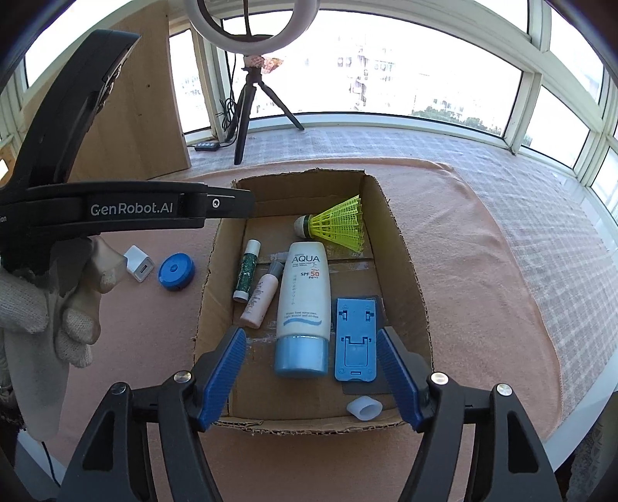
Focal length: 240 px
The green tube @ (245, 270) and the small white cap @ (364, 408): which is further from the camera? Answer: The green tube
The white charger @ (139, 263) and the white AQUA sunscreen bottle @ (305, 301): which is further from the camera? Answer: The white charger
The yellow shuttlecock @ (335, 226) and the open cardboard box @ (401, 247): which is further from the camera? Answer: The yellow shuttlecock
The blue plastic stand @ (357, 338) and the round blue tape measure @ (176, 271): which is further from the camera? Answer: The round blue tape measure
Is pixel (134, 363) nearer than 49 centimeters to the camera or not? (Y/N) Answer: Y
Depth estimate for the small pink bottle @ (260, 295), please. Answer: 22.6 centimeters
